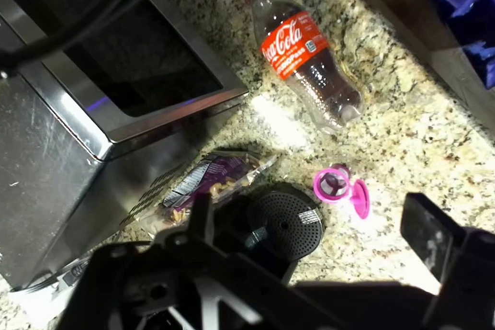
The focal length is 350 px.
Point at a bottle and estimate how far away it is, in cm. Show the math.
Position in the image: (305, 61)
Edges: (280, 78), (328, 42)
Span in pixels = sqrt((328 - 280)**2 + (78 - 42)**2) = 60 px
Real span ~ 6.9 cm
Depth = focal length * real span / span in pixels = 350 * 6.9 / 60 = 40.2 cm
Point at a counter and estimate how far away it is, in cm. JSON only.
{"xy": [419, 132], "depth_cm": 45.2}
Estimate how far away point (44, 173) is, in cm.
34.4
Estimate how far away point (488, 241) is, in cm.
11.5
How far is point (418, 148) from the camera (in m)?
0.46
